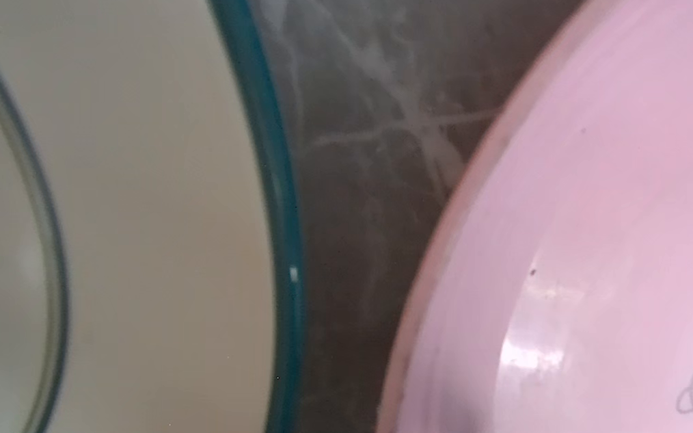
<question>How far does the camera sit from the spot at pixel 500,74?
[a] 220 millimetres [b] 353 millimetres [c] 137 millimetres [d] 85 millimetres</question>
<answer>[d]</answer>
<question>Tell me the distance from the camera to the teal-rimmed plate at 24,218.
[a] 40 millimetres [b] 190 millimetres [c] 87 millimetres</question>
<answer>[c]</answer>
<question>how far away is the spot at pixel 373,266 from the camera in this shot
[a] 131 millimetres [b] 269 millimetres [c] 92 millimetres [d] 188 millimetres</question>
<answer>[c]</answer>
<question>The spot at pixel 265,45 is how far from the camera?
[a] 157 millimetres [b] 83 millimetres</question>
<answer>[b]</answer>
